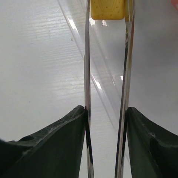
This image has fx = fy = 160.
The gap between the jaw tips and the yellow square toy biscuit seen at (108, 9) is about 4.1 in.
